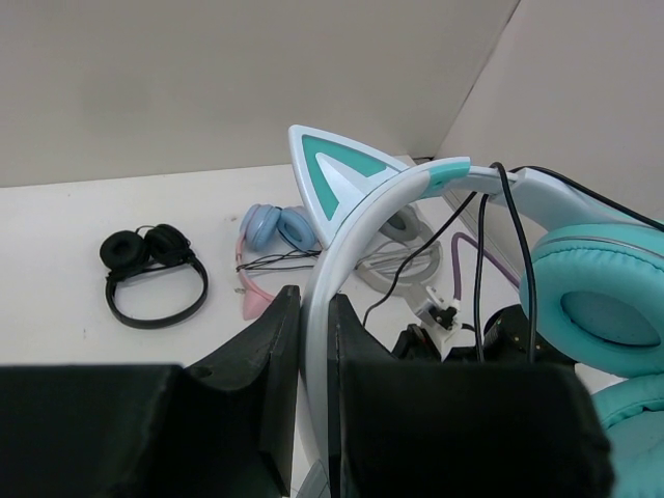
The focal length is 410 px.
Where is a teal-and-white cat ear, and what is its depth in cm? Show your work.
Location: (339, 170)
Endpoints: (289, 129), (360, 201)
Size in the image = sqrt((360 - 289)**2 + (201 - 129)**2) = 101 px
Real size ~ 4.0 cm
Depth = focal length * real size / size in the image = 410 * 4.0 / 101 = 16.2 cm
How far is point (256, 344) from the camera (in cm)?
9.3
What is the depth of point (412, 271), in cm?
81.0
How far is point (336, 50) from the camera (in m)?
0.753
